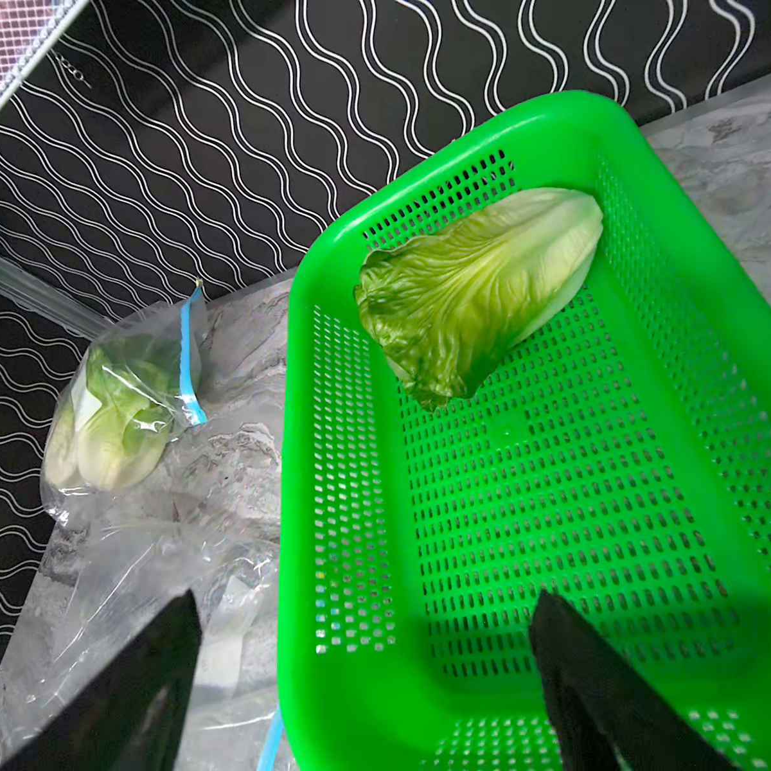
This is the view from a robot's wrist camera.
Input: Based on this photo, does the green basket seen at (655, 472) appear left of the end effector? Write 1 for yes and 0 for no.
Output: 0
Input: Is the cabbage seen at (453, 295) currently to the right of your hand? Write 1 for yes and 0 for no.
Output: 1
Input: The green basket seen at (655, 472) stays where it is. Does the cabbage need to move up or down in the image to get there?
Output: down
